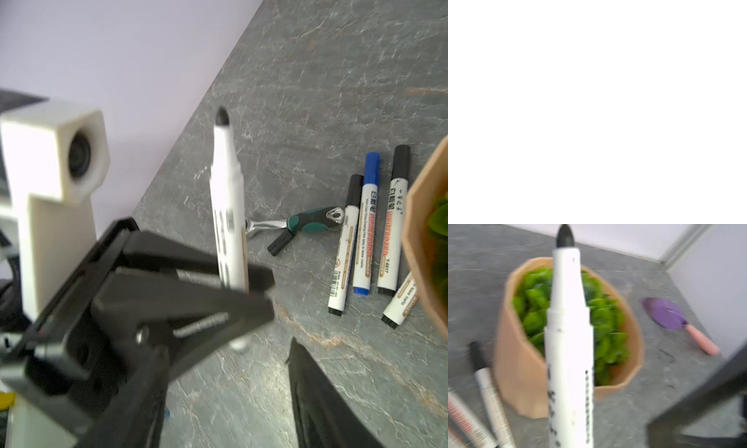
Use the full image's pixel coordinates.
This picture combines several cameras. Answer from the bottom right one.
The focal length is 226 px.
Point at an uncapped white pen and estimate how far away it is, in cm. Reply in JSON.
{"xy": [569, 352], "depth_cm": 5.9}
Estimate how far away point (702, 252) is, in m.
0.669
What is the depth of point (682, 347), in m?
0.502
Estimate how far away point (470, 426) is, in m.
0.217
